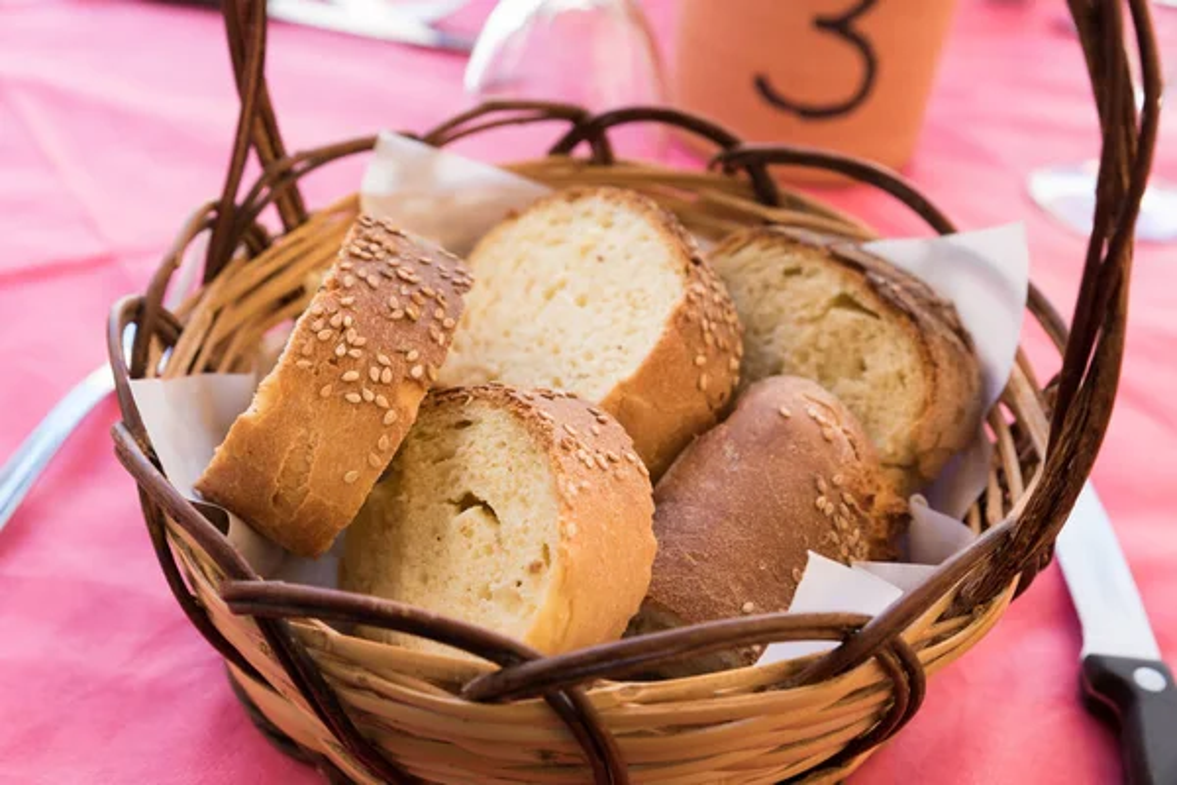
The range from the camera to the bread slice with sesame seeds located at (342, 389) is 13.9 inches.
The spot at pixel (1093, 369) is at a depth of 12.7 inches.
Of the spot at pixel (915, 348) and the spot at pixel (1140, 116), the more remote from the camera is the spot at pixel (915, 348).
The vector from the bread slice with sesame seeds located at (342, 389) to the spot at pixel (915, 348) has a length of 6.0 inches.
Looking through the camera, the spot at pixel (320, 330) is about 14.0 inches away.
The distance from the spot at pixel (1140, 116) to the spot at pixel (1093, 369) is 2.0 inches.
